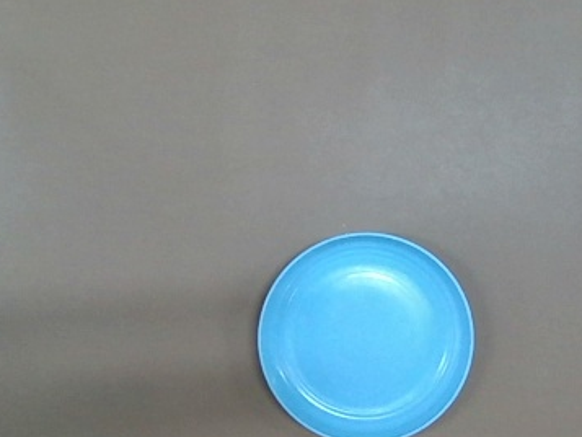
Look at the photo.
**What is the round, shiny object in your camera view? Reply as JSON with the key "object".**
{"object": "plate"}

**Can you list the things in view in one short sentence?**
I can see a single blue plate on a plain grey-brown surface.

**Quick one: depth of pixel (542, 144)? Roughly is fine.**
0.58 m.

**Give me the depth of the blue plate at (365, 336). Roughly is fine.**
0.59 m.

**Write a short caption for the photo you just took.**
Round dish on a plain surface

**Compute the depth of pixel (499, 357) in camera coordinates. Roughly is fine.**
0.58 m.

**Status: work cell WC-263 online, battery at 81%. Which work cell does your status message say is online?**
WC-263

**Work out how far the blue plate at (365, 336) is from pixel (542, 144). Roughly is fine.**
0.24 m.

